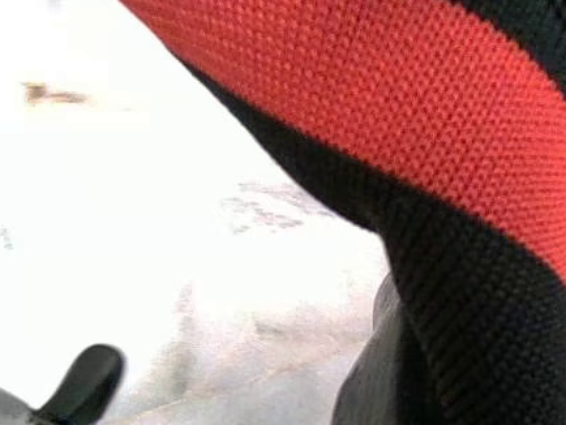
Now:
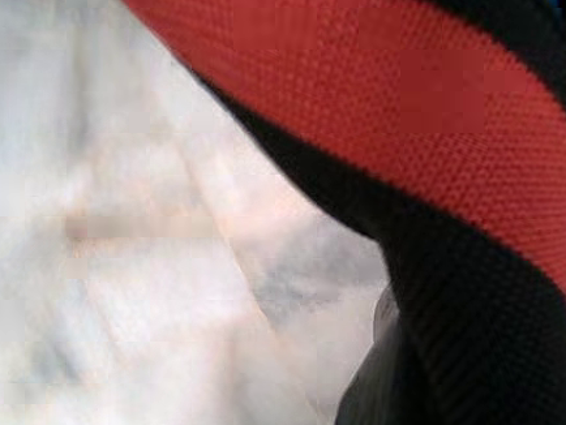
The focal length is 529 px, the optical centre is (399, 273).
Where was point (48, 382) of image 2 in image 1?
out of view
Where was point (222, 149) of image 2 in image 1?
hidden
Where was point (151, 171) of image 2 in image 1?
[131, 48]
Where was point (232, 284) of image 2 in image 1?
[197, 187]
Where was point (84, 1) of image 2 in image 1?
out of view
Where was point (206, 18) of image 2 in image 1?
on the gripper
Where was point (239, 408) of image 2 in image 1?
[182, 313]
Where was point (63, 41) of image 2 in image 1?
out of view
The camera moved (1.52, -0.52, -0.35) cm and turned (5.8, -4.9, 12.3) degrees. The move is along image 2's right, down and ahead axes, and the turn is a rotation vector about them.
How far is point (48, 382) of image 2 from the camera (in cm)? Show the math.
In image 1: out of view, so can't triangulate
Depth ≈ 81.1 cm
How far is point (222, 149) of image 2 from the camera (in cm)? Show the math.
In image 1: hidden, so can't triangulate
Depth ≈ 93.0 cm
